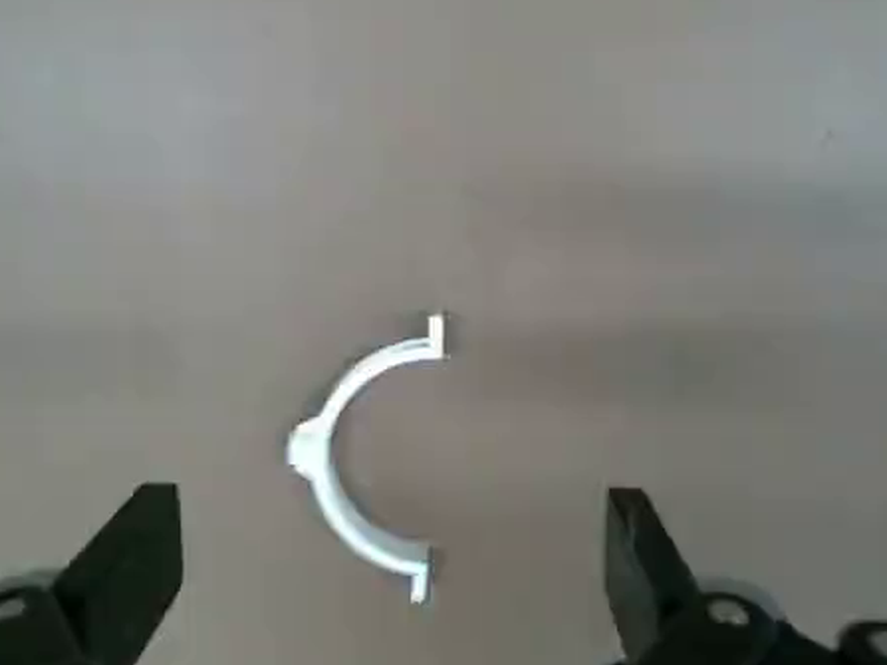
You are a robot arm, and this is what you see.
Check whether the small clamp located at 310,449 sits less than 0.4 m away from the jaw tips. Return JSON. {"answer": true}
